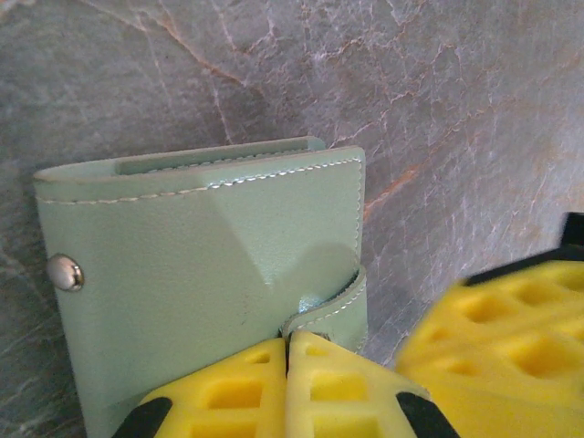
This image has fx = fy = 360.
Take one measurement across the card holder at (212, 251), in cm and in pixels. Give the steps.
Physical size: about 7.4 cm
Opposite edges: (59, 306), (360, 246)
Apparent size = sqrt((360 - 59)^2 + (306 - 246)^2) = 307 px
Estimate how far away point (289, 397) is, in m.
0.061
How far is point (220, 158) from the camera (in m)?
0.085
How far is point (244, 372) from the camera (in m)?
0.071
